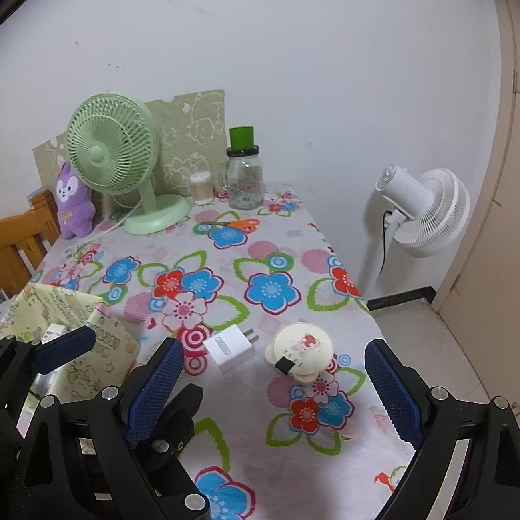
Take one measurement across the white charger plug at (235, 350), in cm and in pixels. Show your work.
Physical span ≈ 4.3 cm
Opposite edges: (223, 329), (243, 362)
Apparent span = sqrt((243 - 223)^2 + (362 - 329)^2) = 39 px
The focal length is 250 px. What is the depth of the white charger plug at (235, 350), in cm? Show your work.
Distance from the camera = focal length * physical span / apparent span = 250 * 4.3 / 39 = 27.6 cm
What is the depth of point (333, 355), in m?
0.276
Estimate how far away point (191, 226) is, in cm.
50.0
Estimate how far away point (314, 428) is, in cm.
21.1
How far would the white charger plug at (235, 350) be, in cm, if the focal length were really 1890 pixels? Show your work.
Distance from the camera = focal length * physical span / apparent span = 1890 * 4.3 / 39 = 208.4 cm
